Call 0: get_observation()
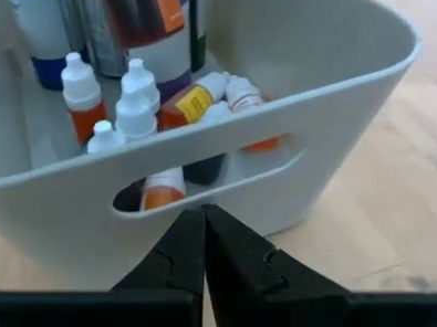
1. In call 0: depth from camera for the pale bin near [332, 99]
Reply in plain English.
The distance between the lens and the pale bin near [332, 99] is 9.6 centimetres.
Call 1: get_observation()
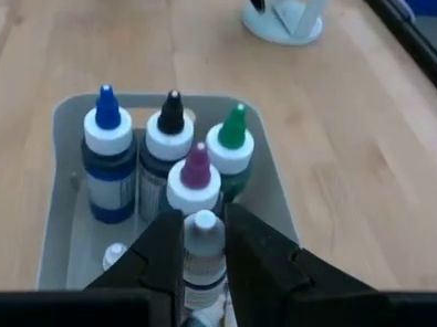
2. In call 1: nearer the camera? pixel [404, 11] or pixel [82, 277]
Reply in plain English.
From the camera's viewpoint, the closer of pixel [404, 11] and pixel [82, 277] is pixel [82, 277].
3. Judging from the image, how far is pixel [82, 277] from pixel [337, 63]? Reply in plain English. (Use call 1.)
The segment joining pixel [82, 277] and pixel [337, 63] has a length of 36.9 centimetres.
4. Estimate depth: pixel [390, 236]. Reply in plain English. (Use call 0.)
Judging by eye, pixel [390, 236] is 16.1 centimetres from the camera.
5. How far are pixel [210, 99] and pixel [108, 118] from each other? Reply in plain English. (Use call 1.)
Between pixel [210, 99] and pixel [108, 118], the distance is 7.2 centimetres.
